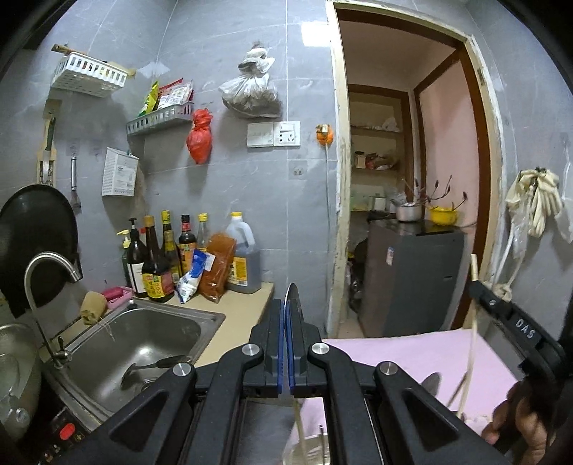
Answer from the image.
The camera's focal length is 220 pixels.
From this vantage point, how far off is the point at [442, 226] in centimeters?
110.8 cm.
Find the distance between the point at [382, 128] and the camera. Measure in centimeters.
That's 163.0 cm.
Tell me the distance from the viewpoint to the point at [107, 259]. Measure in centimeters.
Somewhere near 57.9 cm.
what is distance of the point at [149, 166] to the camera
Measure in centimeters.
I'd say 72.2 cm.
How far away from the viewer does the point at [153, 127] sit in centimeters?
Around 59.7 cm.
